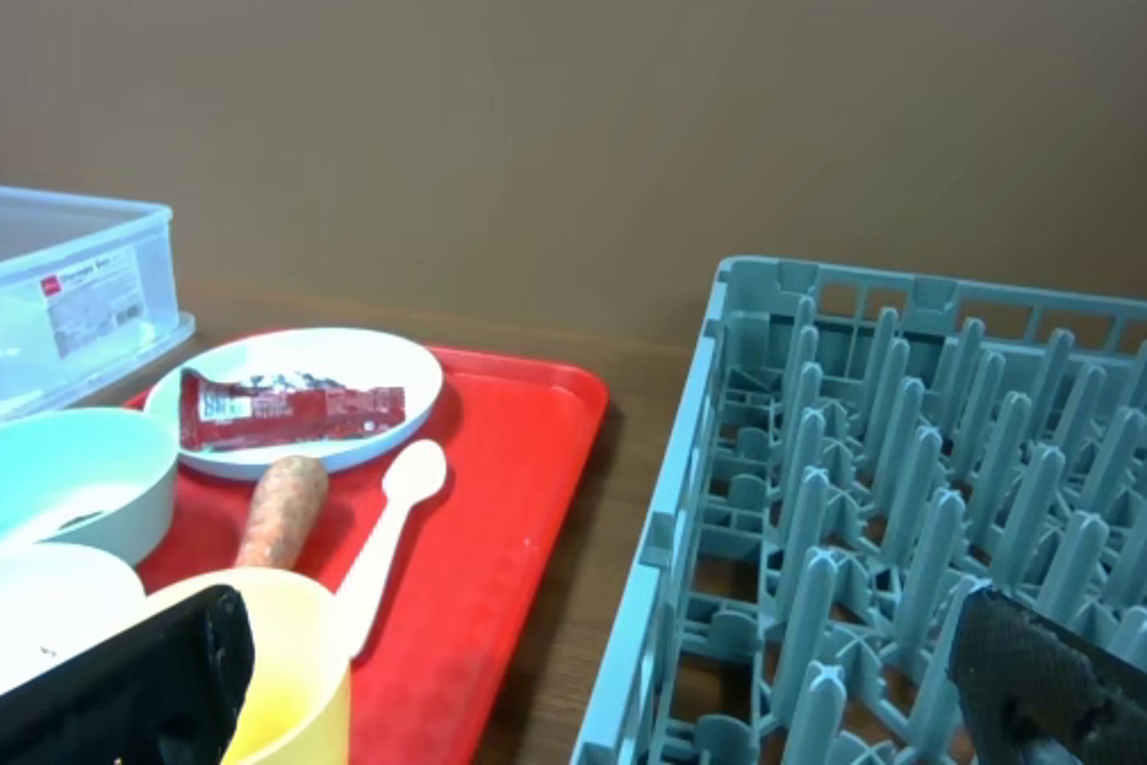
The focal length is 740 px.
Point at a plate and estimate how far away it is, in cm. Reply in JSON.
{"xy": [369, 358], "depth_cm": 55.7}
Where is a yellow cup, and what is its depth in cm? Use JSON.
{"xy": [299, 729], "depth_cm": 19.4}
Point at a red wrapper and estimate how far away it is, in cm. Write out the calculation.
Location: (237, 415)
Opposite edges: (180, 409), (403, 409)
Apparent span = 403 - 180 = 223 px
Physical span ≈ 12.9 cm
Depth = focal length · physical span / apparent span = 740 · 12.9 / 223 = 42.8 cm
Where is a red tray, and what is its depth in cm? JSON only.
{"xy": [522, 408], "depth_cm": 51.9}
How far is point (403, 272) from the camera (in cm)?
66.8
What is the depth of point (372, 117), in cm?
61.5
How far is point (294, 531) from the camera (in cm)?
36.1
